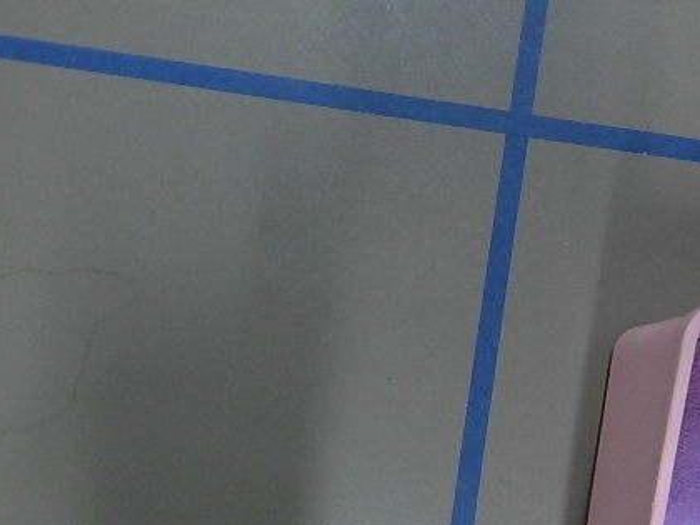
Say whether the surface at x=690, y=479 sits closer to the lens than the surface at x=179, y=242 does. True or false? True
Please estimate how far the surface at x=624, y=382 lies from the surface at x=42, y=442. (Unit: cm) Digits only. 24.7
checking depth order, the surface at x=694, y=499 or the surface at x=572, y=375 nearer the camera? surface at x=694, y=499
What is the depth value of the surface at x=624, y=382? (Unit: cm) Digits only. 29.9
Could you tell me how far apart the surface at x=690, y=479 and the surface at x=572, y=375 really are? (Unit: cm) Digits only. 6.5
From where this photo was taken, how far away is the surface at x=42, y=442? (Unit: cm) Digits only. 34.2
